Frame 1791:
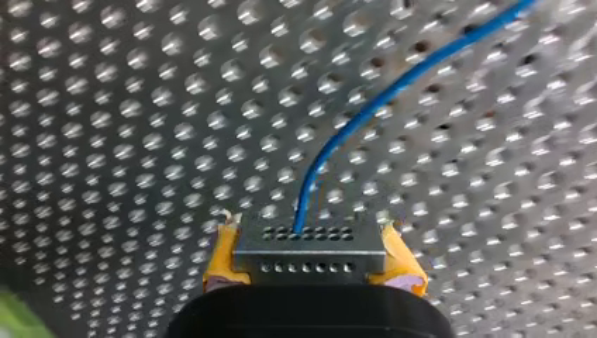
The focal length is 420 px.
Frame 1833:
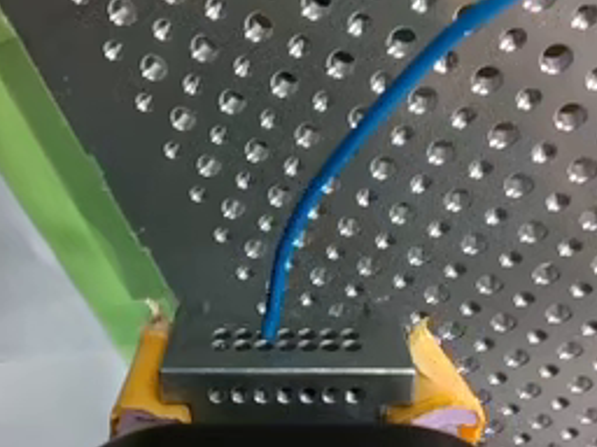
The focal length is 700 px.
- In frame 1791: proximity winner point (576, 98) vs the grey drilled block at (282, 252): The grey drilled block at (282, 252)
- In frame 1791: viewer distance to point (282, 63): 19 cm
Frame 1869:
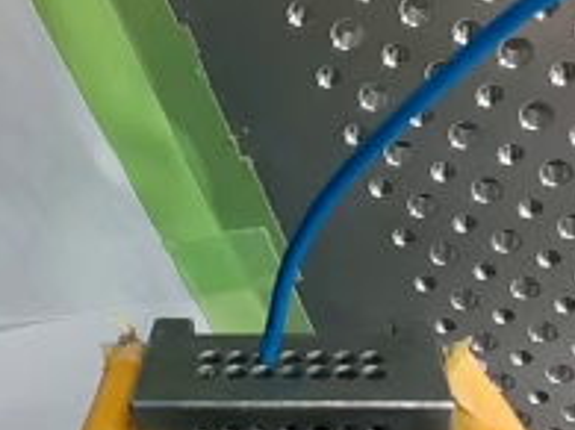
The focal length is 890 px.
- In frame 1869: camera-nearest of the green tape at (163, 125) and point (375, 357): Point (375, 357)
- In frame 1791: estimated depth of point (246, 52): 19 cm
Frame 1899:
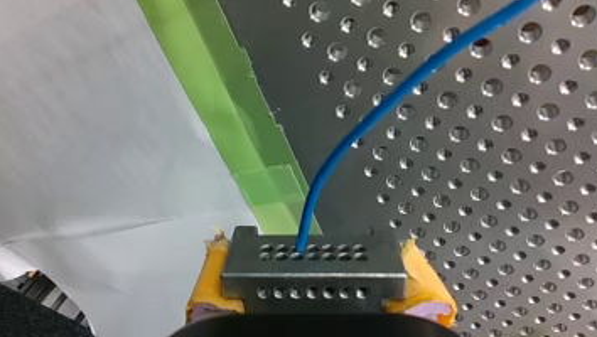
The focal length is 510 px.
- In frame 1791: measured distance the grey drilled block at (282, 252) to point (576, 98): 15 cm
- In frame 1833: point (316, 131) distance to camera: 25 cm
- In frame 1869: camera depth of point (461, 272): 29 cm
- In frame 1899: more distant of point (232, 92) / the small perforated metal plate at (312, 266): Point (232, 92)
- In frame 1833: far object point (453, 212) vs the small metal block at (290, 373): Point (453, 212)
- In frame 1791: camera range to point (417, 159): 21 cm
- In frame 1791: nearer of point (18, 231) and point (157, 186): Point (157, 186)
